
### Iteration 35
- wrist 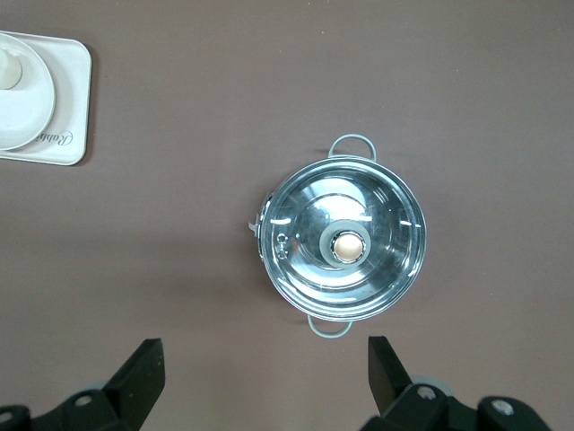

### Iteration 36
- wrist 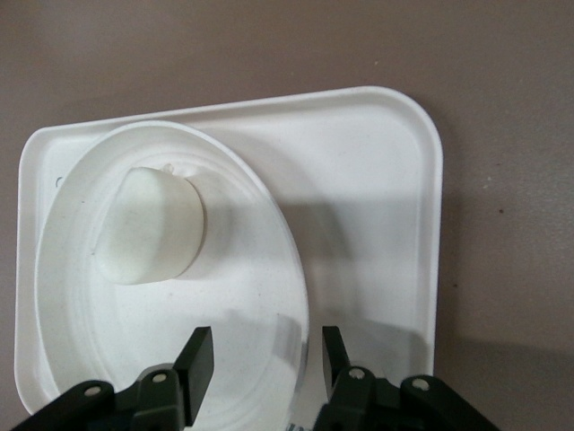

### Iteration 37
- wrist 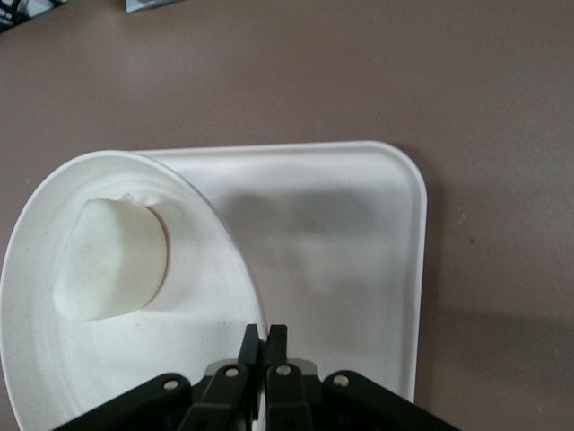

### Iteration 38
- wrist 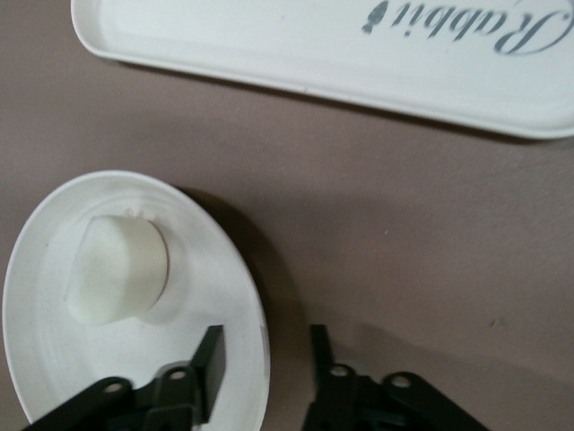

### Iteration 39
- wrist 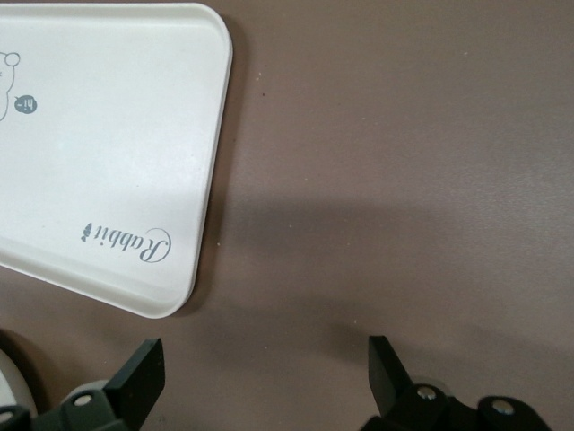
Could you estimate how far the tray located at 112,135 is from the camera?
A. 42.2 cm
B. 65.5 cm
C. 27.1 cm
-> C
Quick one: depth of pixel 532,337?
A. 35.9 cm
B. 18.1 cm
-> B
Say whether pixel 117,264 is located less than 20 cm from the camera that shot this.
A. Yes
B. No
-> B
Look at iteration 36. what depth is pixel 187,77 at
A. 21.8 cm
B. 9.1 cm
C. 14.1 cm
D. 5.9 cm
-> A
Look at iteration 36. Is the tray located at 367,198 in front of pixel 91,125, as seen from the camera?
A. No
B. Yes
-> B
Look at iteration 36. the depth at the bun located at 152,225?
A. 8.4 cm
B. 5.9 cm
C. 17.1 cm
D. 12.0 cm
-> C
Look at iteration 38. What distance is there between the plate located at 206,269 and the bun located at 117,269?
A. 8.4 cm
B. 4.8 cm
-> B
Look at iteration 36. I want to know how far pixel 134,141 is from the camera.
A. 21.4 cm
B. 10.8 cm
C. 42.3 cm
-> A
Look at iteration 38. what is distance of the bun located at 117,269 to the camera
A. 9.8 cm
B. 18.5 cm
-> B
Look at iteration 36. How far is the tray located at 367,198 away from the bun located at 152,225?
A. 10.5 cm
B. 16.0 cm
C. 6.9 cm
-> A
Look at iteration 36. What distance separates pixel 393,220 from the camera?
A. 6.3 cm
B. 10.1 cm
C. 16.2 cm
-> C
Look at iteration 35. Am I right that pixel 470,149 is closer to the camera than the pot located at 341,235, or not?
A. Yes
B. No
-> B
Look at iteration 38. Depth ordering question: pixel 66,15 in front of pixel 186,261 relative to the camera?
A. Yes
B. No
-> B
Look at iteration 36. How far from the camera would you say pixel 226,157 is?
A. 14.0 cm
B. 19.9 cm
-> B
